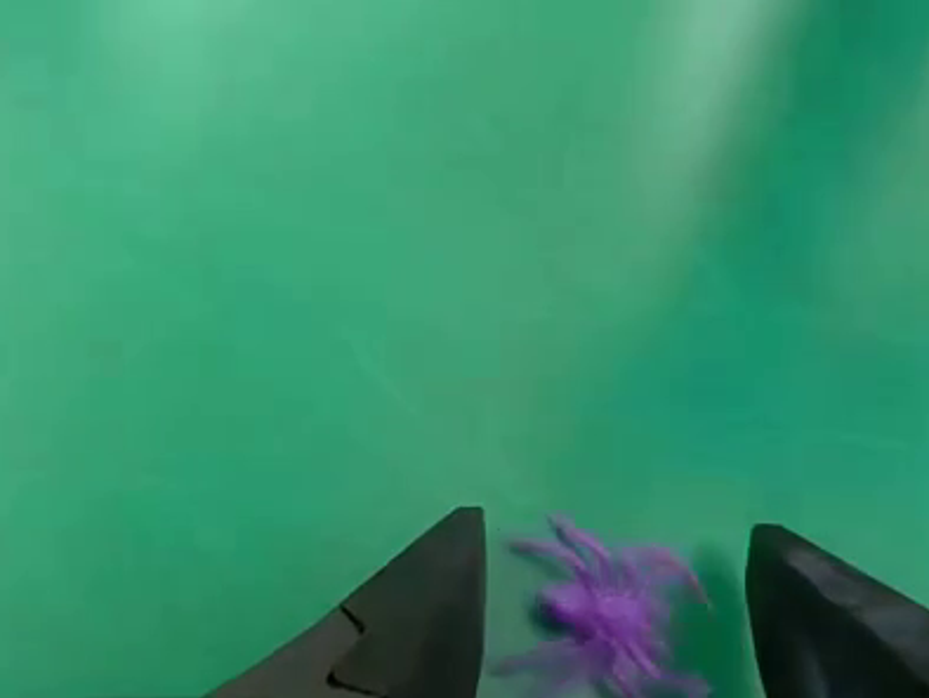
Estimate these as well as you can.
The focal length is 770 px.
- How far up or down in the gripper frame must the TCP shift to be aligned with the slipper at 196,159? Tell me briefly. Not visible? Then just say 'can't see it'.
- can't see it
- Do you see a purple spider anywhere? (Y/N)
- Y
